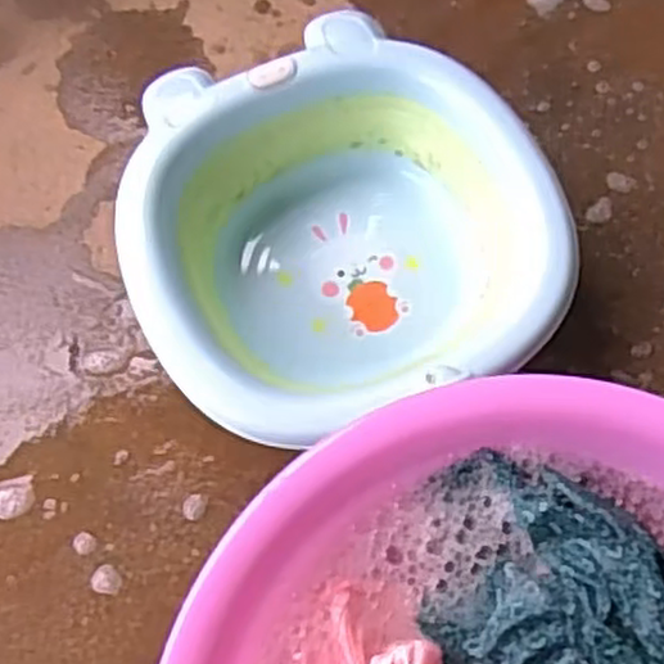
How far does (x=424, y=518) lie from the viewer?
519 millimetres

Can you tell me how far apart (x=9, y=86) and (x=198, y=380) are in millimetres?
350

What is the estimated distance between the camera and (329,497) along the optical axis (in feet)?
1.653

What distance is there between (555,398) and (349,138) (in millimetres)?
274

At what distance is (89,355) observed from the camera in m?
0.665

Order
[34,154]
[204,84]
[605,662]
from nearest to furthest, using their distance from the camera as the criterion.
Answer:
[605,662]
[204,84]
[34,154]

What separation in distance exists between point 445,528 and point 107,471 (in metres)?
0.241

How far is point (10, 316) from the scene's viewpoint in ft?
2.205

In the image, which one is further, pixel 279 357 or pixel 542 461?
pixel 279 357

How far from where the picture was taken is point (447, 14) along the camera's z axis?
77.6cm

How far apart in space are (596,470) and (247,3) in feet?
1.656

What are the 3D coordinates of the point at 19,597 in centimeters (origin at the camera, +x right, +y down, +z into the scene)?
(-19.6, 16.8, 59.9)

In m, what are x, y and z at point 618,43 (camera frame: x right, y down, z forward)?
(0.241, -0.243, 0.747)

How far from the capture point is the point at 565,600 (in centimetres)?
48.9

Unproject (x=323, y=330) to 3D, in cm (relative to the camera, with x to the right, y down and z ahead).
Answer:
(-0.6, -0.1, 65.2)

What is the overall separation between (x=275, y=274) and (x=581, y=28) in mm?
346

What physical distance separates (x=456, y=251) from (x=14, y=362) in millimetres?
321

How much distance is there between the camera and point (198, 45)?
2.541 ft

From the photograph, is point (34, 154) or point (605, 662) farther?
point (34, 154)

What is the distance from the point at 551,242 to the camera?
584 mm

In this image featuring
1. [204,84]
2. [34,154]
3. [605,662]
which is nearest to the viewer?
[605,662]

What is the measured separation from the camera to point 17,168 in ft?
2.408

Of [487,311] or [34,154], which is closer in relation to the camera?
[487,311]
